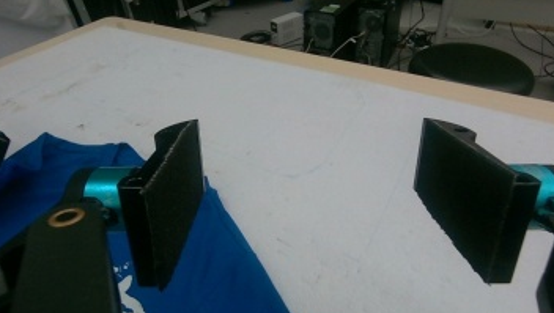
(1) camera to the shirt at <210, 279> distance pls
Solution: 24.6cm
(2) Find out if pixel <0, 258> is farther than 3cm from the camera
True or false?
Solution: true
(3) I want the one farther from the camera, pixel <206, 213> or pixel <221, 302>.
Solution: pixel <206, 213>
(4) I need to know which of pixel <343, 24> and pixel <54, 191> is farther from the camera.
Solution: pixel <343, 24>
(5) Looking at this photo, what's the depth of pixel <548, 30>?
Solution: 190.1cm
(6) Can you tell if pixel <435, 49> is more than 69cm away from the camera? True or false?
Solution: true
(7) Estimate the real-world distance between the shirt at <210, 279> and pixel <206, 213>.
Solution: 5.9cm
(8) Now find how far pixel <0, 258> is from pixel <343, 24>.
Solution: 173.7cm
